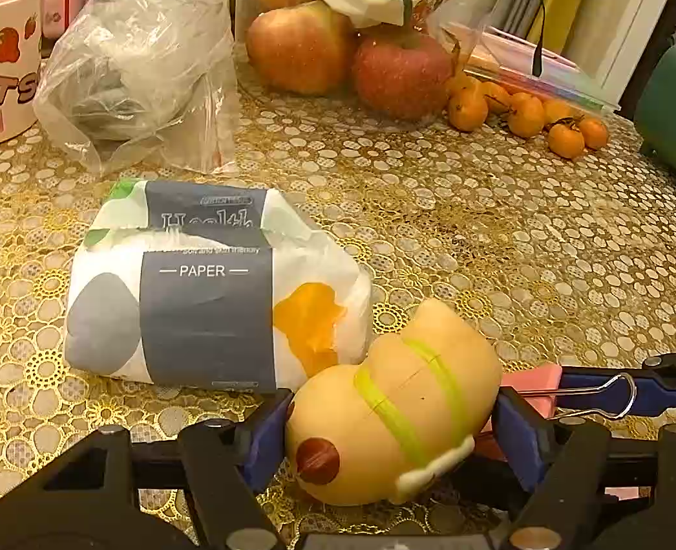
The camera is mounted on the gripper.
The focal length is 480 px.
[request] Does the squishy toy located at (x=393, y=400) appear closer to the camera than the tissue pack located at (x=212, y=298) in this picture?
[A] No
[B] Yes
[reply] [B]
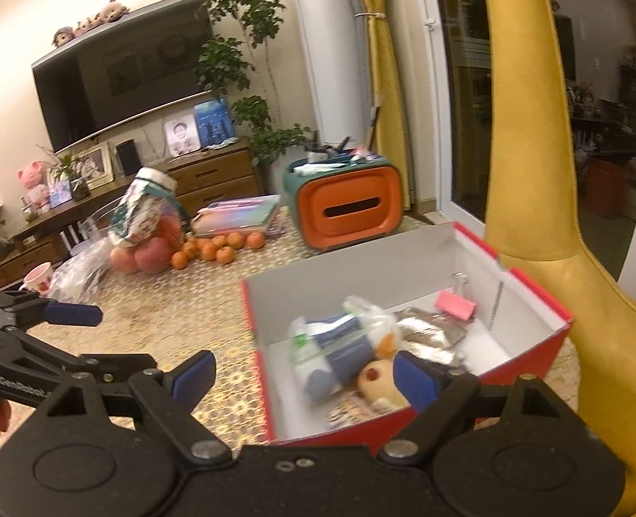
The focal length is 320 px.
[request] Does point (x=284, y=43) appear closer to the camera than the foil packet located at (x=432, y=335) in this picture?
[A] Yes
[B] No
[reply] [B]
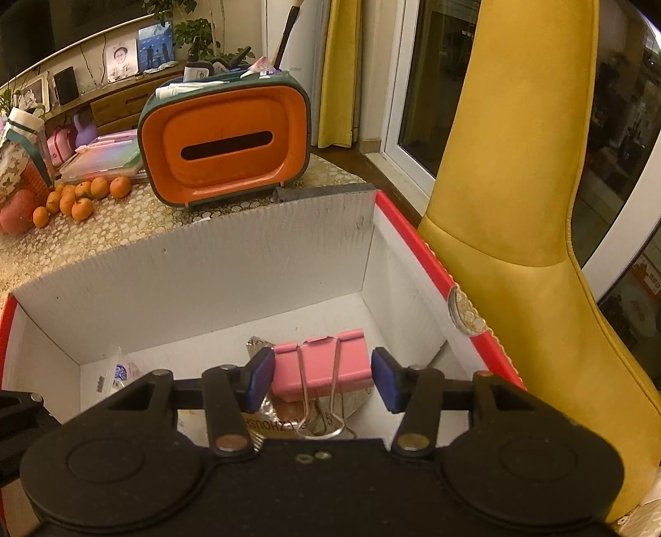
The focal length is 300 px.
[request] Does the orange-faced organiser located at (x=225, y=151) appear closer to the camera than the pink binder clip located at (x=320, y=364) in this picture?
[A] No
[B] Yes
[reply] [A]
